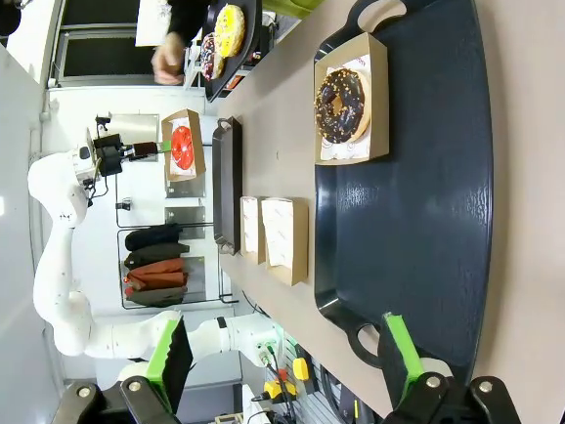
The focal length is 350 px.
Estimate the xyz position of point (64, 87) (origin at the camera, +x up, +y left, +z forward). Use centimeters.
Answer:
(164.8, 281.2, 379.1)

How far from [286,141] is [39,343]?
4026 mm

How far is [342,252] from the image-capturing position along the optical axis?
0.48m

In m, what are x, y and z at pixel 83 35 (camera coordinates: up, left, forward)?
(2.425, 2.670, 3.860)

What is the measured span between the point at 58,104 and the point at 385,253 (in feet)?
15.46

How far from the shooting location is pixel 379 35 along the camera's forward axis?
37.8 cm

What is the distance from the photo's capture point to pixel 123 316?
4.07 m

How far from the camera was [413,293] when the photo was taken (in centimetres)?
35.0

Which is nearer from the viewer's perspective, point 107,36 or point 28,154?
point 28,154

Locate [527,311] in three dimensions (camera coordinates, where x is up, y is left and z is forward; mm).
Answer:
(-76, -194, 225)

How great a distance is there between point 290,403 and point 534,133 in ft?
3.35

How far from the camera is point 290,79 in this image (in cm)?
63.4

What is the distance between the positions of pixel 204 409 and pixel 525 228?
17.819 feet

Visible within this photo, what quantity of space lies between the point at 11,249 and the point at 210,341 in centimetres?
295.7

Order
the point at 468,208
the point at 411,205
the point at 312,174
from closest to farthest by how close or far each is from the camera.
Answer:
the point at 468,208 → the point at 411,205 → the point at 312,174

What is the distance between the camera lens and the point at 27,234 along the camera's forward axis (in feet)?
10.51

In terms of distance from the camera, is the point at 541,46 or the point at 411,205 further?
the point at 411,205

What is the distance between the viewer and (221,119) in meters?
1.04

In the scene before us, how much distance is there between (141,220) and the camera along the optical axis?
4179 millimetres

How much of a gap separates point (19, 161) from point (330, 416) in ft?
12.40

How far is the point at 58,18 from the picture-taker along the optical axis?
3.57m

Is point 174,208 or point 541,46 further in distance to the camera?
point 174,208

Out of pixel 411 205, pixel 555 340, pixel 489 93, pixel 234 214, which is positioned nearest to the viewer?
pixel 555 340
